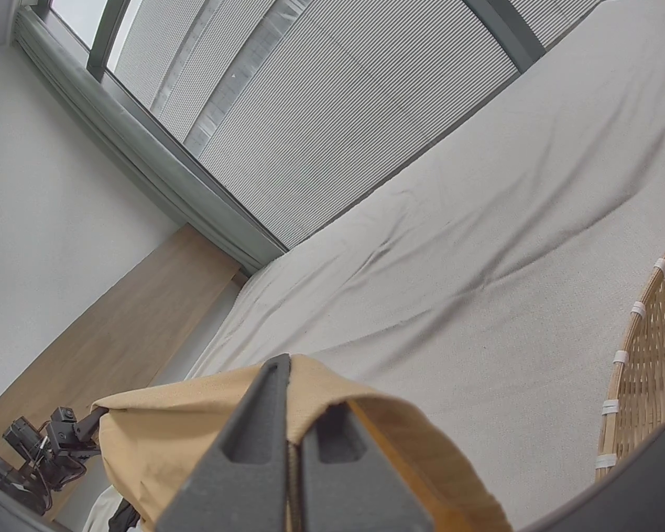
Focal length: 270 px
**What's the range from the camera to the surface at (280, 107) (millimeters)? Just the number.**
1001

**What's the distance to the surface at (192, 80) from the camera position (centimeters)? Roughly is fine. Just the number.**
99

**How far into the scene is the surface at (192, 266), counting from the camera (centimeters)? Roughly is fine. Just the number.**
125

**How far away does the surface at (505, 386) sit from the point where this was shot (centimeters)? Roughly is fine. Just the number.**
24

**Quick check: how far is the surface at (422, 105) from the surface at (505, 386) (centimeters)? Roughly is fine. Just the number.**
97

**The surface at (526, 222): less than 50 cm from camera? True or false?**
true

